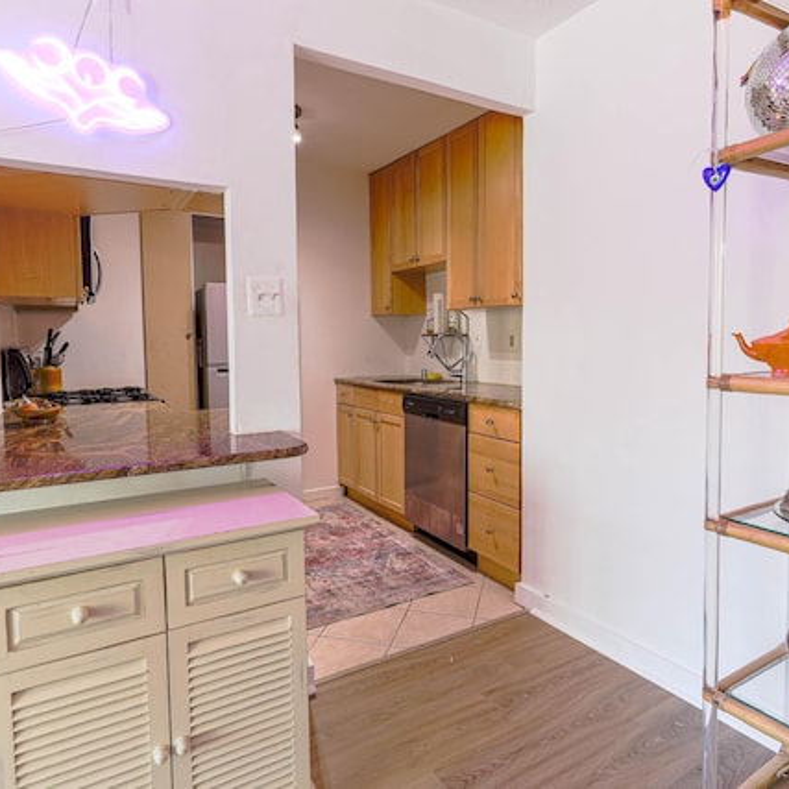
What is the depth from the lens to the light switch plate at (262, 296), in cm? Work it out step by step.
Edge pixels: (265, 275), (265, 316)
Real span across the view ≈ 13.3 cm
Apparent span = 316 − 275 = 41 px
Focal length ≈ 540 px
Distance from the camera = focal length × real span ÷ apparent span = 540 × 13.3 ÷ 41 = 175.2 cm
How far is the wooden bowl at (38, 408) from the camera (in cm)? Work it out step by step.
Edge pixels: (6, 407), (63, 412)
Real span across the view ≈ 19.6 cm
Apparent span = √((63 − 6)² + (412 − 407)²) = 57 px
Distance from the camera = focal length × real span ÷ apparent span = 540 × 19.6 ÷ 57 = 185.7 cm
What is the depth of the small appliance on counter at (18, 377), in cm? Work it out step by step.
Edge pixels: (10, 347), (14, 400)
Real span across the view ≈ 21.9 cm
Apparent span = √((14 − 10)² + (400 − 347)²) = 53 px
Distance from the camera = focal length × real span ÷ apparent span = 540 × 21.9 ÷ 53 = 223.1 cm
